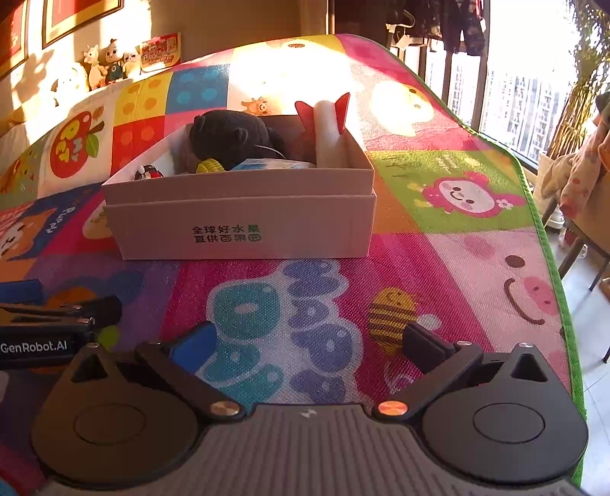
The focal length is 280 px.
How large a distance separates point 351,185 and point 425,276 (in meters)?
0.085

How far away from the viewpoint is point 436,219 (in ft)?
0.839

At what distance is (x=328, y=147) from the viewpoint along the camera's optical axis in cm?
25.2

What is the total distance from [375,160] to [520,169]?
0.785ft

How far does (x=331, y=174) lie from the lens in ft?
0.550

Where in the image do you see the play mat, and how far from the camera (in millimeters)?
(458, 237), 233 millimeters

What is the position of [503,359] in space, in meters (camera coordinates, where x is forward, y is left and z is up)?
(0.074, -0.066, -0.034)

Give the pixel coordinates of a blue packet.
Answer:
(275, 165)

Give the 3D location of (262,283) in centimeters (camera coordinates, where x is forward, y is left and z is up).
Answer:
(18.8, 3.0, -1.8)

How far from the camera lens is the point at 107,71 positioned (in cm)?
107.9

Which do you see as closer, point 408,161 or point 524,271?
point 524,271

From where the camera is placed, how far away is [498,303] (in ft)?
0.553

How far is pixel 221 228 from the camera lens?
187 mm

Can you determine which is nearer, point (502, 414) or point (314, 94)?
point (502, 414)

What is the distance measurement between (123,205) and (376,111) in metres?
0.390

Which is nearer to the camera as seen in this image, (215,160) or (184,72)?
(215,160)

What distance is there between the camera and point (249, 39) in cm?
114.0

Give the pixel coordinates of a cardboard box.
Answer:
[244, 225]

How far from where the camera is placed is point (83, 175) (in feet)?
1.172

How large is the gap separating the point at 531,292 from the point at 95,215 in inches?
17.85

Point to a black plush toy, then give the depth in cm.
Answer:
(233,136), 25.6 cm

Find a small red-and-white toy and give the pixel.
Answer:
[147, 174]
